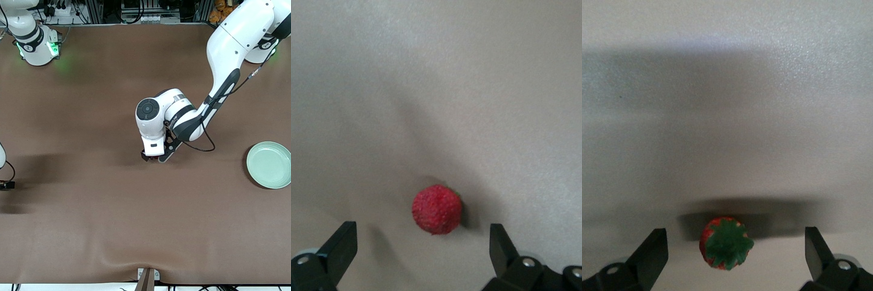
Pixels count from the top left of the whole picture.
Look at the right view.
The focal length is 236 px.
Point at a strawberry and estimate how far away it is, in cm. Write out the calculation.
Pixel: (726, 242)
Opposite edges: (710, 221), (738, 265)
Apparent size = sqrt((738 - 710)^2 + (265 - 221)^2) = 52 px
Actual size: about 3.1 cm
Distance from the camera = focal length * actual size / apparent size = 236 * 3.1 / 52 = 14.1 cm
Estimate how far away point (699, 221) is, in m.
0.15
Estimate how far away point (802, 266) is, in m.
0.17
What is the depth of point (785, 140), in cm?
14.1
